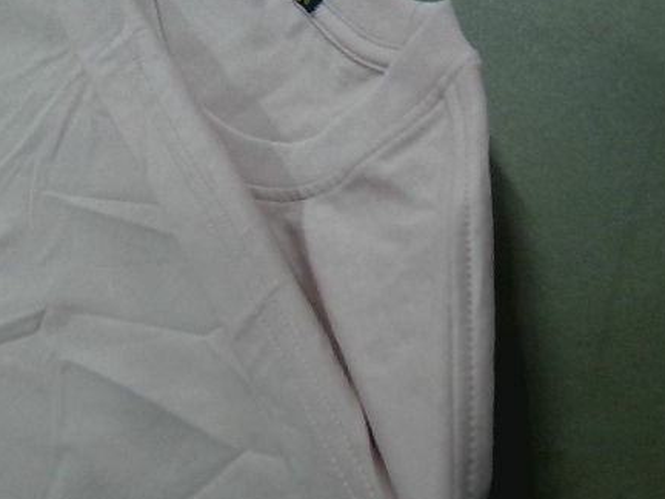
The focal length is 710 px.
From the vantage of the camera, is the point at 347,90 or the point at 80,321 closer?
the point at 347,90

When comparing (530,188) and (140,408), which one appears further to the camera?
(140,408)

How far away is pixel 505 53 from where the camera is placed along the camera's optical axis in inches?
9.01

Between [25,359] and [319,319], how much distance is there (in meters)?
0.124

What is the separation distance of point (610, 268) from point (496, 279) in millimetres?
34

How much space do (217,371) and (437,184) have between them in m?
0.100

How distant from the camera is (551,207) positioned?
0.217 meters

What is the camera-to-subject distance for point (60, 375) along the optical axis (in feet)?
0.876

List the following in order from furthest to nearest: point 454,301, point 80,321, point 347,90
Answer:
1. point 80,321
2. point 347,90
3. point 454,301

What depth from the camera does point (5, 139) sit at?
0.961 feet

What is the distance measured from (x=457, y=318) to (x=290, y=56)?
120mm

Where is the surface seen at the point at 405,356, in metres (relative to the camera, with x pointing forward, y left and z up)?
(0.197, -0.020, -0.030)

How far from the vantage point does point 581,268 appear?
0.211 m

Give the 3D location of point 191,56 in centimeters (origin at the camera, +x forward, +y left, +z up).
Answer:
(26.9, 5.3, 7.3)

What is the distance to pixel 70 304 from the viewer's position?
270 millimetres

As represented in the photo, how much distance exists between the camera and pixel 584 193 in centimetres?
21.4

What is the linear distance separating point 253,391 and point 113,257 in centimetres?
7.5

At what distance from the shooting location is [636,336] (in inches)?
8.02

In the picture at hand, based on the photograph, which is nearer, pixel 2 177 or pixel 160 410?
pixel 160 410

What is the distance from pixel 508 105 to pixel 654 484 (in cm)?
12.1

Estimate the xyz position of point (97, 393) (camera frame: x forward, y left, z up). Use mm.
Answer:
(261, 84, -51)

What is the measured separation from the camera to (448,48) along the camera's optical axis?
0.227 meters

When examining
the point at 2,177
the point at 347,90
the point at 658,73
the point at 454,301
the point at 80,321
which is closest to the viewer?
the point at 454,301
